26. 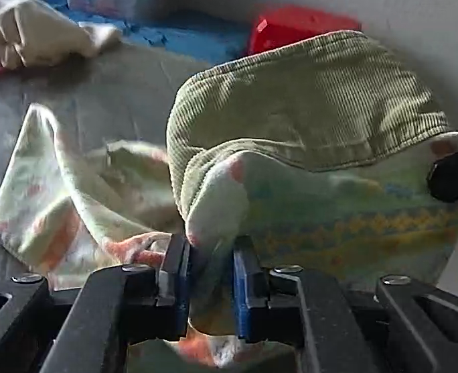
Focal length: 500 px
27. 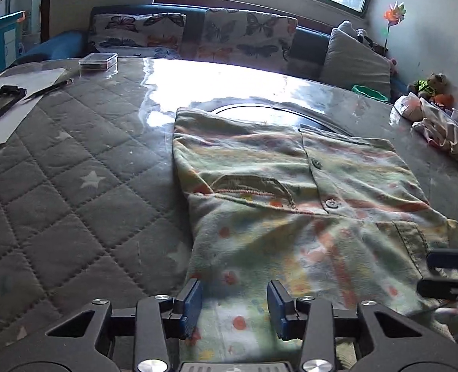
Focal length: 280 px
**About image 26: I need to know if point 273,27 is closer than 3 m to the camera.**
Yes

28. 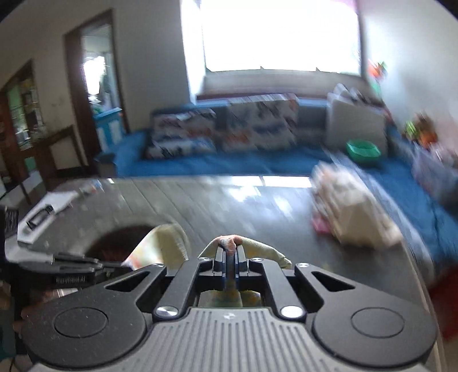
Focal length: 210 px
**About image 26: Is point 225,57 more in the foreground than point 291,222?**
No

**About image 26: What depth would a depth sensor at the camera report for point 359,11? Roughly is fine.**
Approximately 1.5 m.

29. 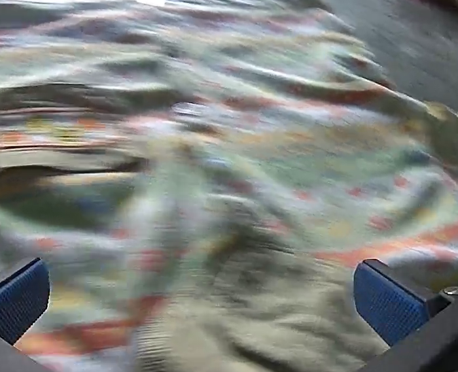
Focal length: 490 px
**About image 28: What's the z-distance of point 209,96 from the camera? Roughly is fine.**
Maybe 2.0 m.

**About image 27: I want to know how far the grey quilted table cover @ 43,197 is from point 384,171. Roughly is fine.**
Roughly 0.4 m.

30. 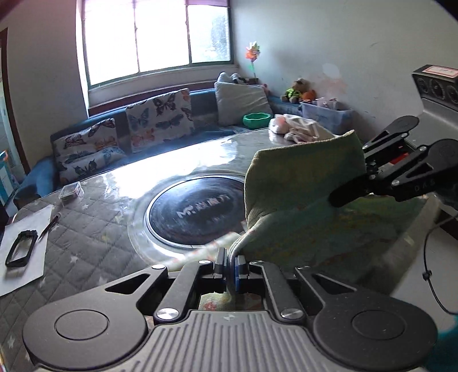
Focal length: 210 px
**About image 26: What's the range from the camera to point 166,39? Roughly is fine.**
Maybe 1.5 m.

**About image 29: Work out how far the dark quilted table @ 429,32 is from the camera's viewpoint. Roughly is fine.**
Roughly 0.5 m from the viewpoint.

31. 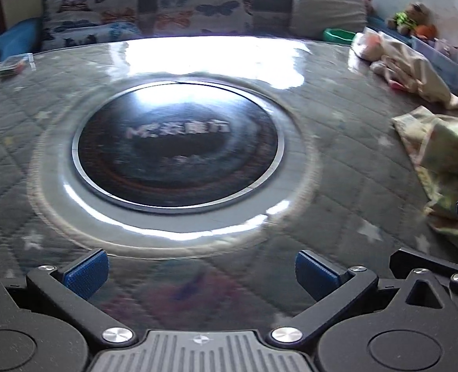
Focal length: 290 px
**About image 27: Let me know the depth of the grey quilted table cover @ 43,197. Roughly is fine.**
About 0.2 m from the camera.

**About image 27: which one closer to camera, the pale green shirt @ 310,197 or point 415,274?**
It's point 415,274.

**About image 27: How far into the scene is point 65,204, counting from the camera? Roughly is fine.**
Estimated at 0.2 m.

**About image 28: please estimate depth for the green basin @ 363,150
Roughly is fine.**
It's 1.3 m away.

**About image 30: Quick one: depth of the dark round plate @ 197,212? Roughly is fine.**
Its depth is about 0.4 m.

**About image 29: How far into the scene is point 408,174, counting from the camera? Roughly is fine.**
I'd estimate 0.3 m.

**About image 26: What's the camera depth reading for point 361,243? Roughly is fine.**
Looks like 0.2 m.

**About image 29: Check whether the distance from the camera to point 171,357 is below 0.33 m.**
Yes

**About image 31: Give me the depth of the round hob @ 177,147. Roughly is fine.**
Looks like 0.3 m.

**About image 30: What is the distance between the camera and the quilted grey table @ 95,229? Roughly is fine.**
Close to 0.4 m.

